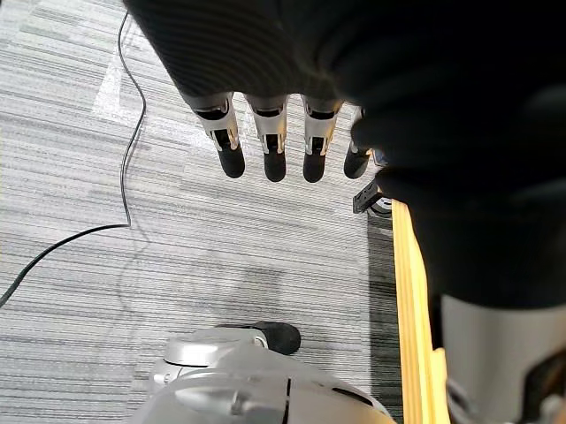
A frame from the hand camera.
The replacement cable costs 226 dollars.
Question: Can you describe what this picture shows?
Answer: Black-tipped robot fingers hang over a grey streaked floor with a thin black cable on the left, a shiny white and silver object at the bottom and a yellow-orange edge on the right.

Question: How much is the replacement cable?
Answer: 226 dollars

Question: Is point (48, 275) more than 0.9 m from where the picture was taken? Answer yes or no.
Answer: no

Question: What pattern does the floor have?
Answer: Thin grey streaky lines

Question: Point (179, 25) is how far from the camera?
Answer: 0.062 m

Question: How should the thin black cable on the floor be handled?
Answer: Gently, without yanking it

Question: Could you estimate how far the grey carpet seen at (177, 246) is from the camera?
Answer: 0.566 m

